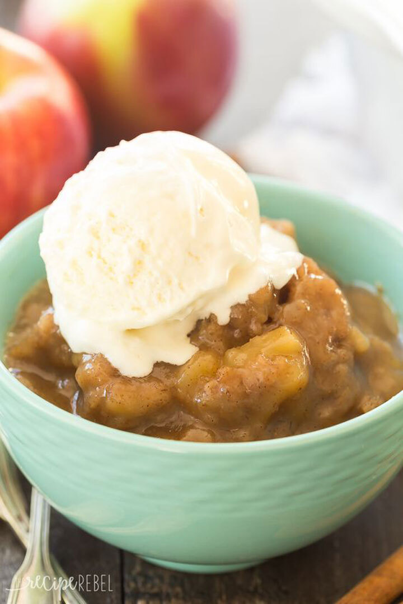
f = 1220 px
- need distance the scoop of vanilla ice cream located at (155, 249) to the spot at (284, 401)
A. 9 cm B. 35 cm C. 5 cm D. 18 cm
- C
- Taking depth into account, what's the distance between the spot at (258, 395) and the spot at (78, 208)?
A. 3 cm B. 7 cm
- B
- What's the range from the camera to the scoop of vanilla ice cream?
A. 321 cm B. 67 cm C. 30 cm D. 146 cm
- C
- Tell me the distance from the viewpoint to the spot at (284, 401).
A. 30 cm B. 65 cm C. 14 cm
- A
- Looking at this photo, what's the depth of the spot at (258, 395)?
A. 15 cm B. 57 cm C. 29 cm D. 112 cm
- C
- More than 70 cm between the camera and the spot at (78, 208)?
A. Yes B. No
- B
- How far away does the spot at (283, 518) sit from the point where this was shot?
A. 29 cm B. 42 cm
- A
